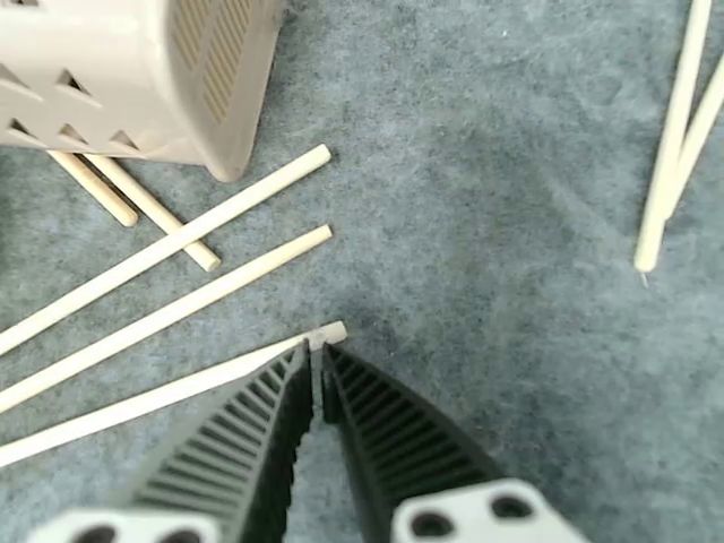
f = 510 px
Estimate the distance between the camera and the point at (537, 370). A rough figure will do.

About 15 cm.

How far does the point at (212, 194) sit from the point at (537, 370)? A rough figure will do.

About 11 cm apart.

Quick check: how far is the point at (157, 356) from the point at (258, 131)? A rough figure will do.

The distance is about 8 cm.

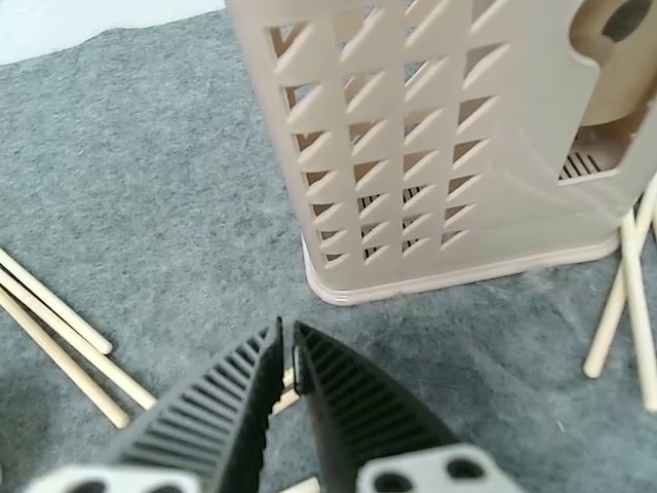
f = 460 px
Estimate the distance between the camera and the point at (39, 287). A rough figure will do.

About 23 cm.

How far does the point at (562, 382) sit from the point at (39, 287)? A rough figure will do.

About 24 cm apart.

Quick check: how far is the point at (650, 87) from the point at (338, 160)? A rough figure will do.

The distance is about 10 cm.

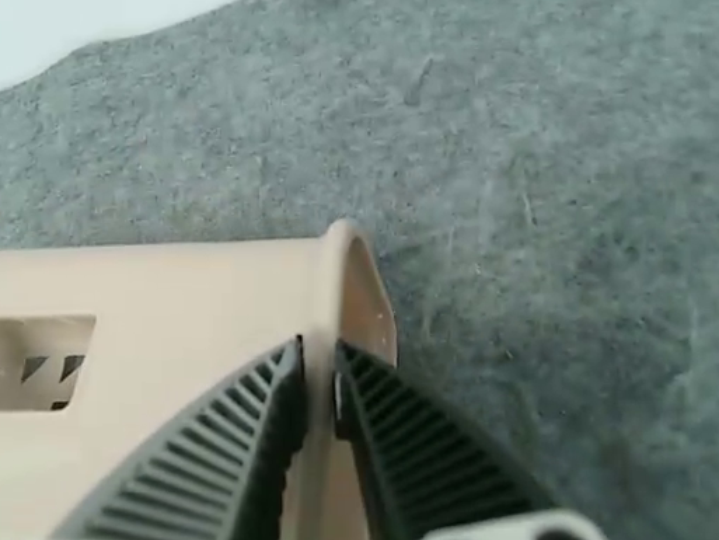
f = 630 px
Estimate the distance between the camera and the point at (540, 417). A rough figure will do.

About 18 cm.

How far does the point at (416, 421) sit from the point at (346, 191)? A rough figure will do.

About 14 cm apart.

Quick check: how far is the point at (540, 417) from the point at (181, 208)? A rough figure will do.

The distance is about 16 cm.

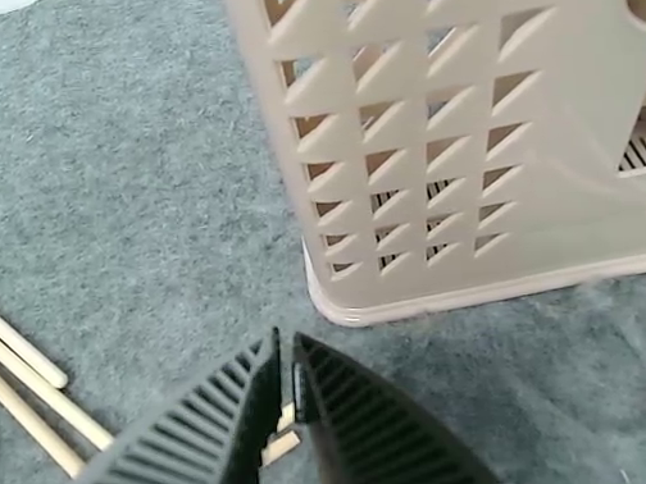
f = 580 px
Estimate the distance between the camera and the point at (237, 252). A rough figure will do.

About 23 cm.

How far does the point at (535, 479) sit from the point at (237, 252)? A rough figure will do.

About 13 cm apart.

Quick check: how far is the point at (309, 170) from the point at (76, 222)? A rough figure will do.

The distance is about 15 cm.

